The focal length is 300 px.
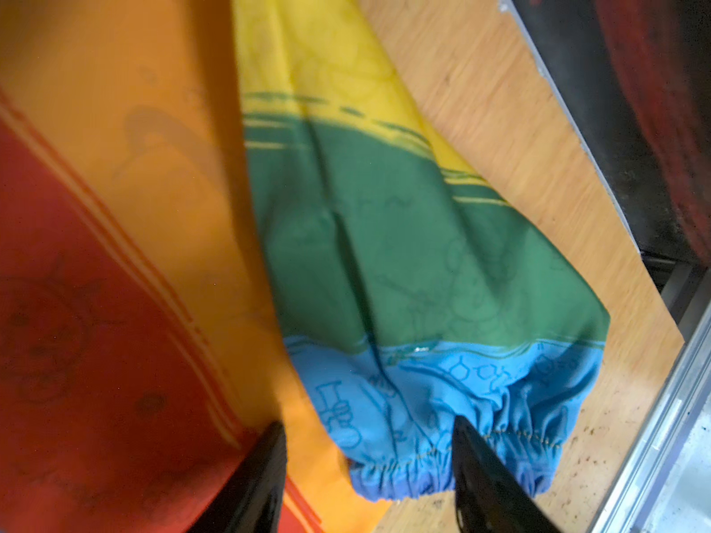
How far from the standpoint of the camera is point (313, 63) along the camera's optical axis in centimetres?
7.3

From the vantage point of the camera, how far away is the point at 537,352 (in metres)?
0.120

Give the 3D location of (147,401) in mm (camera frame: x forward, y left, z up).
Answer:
(78, 54, -33)

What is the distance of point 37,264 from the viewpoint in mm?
65

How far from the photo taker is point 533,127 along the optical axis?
0.118 meters

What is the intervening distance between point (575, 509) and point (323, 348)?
8.72 inches

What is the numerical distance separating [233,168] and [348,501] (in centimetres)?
11.1

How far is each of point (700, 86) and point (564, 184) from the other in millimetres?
80

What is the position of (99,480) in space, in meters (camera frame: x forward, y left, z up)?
(0.076, 0.065, -0.050)

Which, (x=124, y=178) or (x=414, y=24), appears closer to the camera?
(x=124, y=178)

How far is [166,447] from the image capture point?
82 mm

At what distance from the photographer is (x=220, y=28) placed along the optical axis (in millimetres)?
71

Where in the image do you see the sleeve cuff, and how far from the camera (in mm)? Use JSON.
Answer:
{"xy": [527, 451], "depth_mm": 115}

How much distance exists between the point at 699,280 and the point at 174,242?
0.349 metres

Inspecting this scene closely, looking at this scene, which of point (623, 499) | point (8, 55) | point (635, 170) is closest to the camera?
point (8, 55)

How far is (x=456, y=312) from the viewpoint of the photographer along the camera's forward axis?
9.6cm

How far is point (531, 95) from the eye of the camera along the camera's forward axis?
4.52 inches

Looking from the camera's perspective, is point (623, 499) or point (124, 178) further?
point (623, 499)
